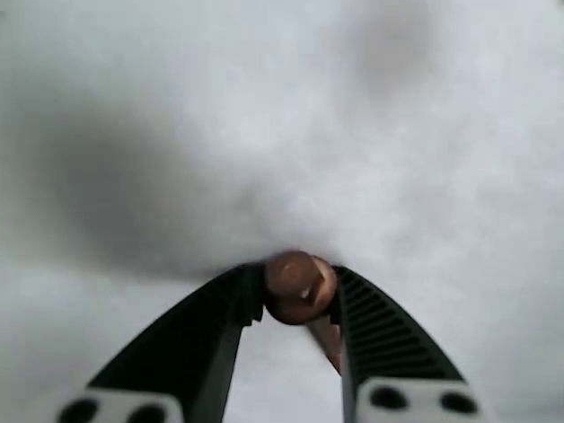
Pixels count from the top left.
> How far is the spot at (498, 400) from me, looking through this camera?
The depth is 21.1 cm.
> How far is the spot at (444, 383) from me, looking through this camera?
The depth is 8.1 cm.
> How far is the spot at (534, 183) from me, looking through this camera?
The depth is 12.3 cm.
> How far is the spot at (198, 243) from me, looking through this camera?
The depth is 12.6 cm.
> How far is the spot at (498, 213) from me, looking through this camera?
The depth is 13.0 cm.
